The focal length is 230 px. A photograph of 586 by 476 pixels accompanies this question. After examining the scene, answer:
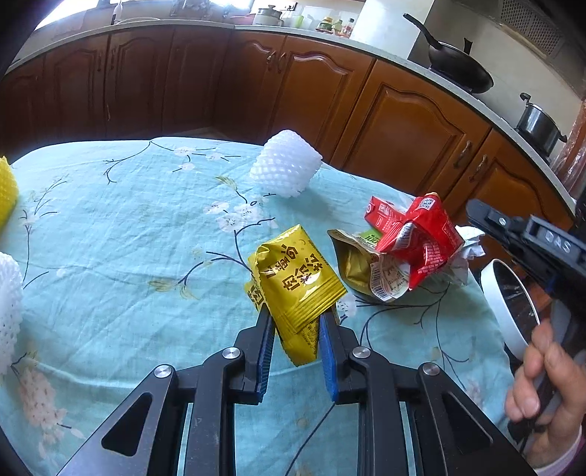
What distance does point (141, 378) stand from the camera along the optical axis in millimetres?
96

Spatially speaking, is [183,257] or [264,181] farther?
[264,181]

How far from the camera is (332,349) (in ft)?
0.267

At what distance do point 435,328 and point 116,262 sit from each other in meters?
0.295

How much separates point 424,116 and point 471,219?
650mm

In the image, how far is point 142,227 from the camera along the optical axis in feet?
0.565

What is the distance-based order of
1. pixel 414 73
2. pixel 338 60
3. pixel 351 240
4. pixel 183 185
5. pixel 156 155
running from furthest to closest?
pixel 338 60 → pixel 414 73 → pixel 156 155 → pixel 183 185 → pixel 351 240

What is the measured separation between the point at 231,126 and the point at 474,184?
4.092 feet

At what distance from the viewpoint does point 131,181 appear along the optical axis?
20.6cm

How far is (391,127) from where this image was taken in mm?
690

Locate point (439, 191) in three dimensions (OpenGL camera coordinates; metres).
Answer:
(0.500, 0.165, -0.668)

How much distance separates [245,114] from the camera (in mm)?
1114

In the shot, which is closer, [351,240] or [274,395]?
[274,395]

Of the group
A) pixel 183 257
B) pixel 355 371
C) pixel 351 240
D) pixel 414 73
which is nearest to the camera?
pixel 355 371

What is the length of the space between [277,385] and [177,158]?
0.887ft

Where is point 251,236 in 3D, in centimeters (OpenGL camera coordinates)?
(-3.7, 0.2, -20.3)

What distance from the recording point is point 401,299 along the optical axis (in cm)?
20.1

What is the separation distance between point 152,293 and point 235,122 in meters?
1.280

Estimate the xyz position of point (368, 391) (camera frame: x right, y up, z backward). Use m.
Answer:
(0.024, -0.047, -0.058)

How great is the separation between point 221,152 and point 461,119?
0.711 metres

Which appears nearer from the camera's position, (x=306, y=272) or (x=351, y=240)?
(x=306, y=272)

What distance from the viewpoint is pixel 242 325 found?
145 millimetres

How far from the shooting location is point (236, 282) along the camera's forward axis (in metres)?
0.167
